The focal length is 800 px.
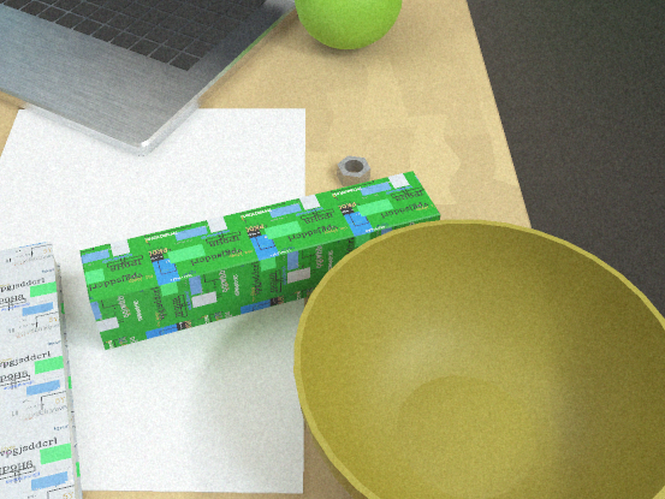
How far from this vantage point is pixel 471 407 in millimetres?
412

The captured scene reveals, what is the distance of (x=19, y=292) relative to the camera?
43.1 cm

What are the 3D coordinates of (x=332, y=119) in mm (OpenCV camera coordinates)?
(0, -93, 571)

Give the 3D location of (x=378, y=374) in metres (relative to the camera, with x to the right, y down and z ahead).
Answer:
(0.024, 0.065, 0.415)

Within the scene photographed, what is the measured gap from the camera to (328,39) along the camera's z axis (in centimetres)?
59.9

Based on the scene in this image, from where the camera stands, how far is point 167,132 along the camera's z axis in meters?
0.55

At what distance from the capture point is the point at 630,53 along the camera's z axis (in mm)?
965

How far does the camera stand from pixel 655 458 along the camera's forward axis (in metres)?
0.35

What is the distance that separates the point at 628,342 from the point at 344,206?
16.2 centimetres

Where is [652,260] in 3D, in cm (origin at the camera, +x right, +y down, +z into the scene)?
(35.6, 1.2, 91.5)

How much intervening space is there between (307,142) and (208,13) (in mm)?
163

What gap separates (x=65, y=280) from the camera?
0.46m

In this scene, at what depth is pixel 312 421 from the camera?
32.9 cm

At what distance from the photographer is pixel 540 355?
421 mm
